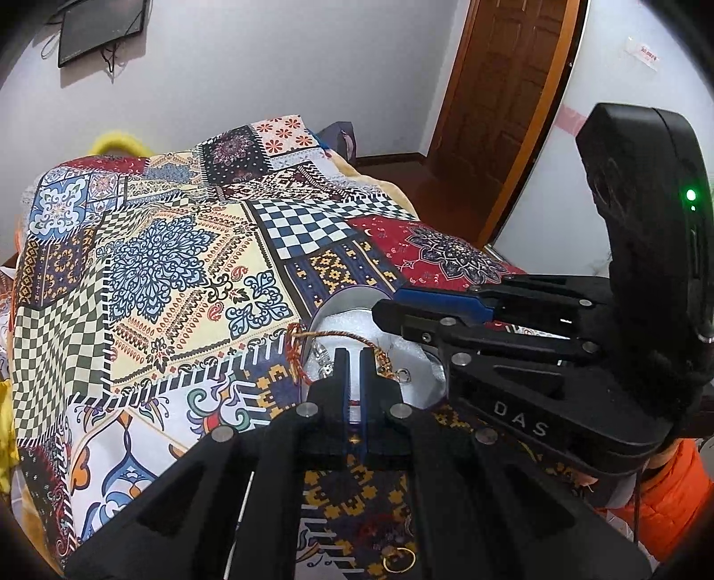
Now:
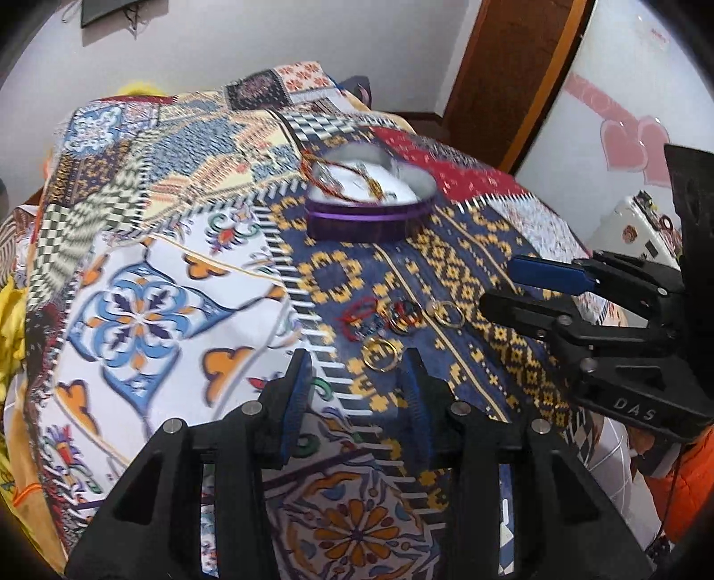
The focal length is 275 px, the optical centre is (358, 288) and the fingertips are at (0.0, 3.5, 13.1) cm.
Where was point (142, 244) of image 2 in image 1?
[119, 423]
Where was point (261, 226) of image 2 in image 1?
[249, 413]
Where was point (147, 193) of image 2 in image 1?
[112, 336]
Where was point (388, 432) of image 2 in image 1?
out of view
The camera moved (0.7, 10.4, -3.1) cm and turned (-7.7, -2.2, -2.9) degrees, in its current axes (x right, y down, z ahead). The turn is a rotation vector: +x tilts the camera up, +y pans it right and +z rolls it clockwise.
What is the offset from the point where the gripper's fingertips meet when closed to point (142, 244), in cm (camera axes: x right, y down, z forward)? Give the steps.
Same point in image 1: (119, 423)
Lens distortion: too large to triangulate
Depth ≈ 16.9 cm
Right of the camera ≈ -17.4 cm
Down from the camera ≈ -3.6 cm
From the fingertips = (right, down, depth) − fingertips = (-17.4, -3.6, 16.9) − (0.0, 3.5, 13.1) = (-17.4, -7.1, 3.8) cm
If I closed now, would that point be between the fingertips? no
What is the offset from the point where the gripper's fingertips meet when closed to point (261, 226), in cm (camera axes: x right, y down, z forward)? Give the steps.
Same point in image 1: (249, 413)
Lens distortion: too large to triangulate
Depth ≈ 19.8 cm
Right of the camera ≈ -7.4 cm
Down from the camera ≈ -4.7 cm
From the fingertips = (right, down, depth) − fingertips = (-7.4, -4.7, 19.8) − (0.0, 3.5, 13.1) = (-7.4, -8.2, 6.7) cm
If I closed now, would that point be between the fingertips? no
